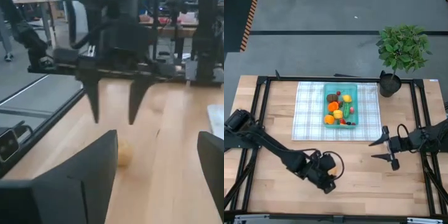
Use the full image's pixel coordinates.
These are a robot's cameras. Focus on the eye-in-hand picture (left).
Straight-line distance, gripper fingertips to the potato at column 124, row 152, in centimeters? 23 cm.
